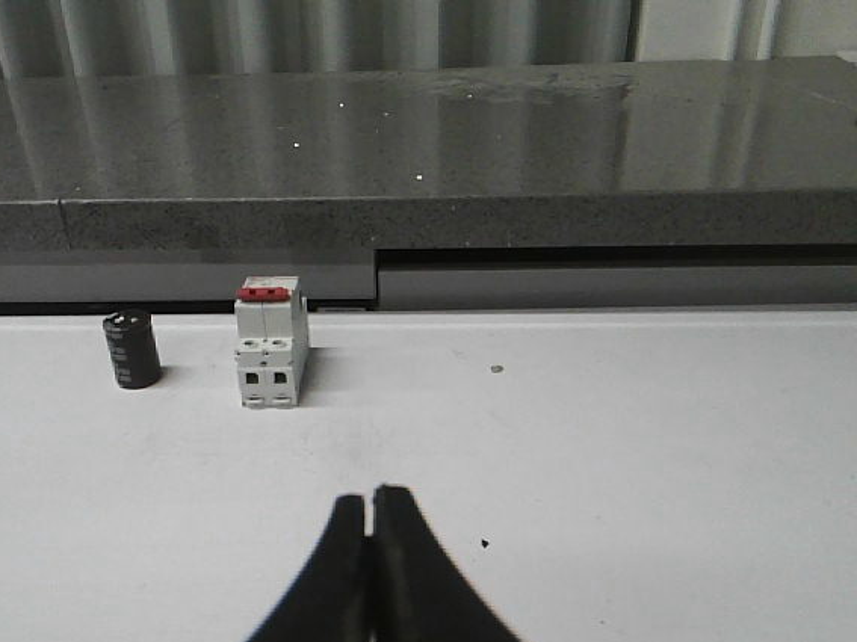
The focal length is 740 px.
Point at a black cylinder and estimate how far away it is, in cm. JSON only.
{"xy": [129, 336], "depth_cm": 48.1}
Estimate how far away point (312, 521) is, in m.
0.380
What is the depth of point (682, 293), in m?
0.577
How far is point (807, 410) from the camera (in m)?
0.451
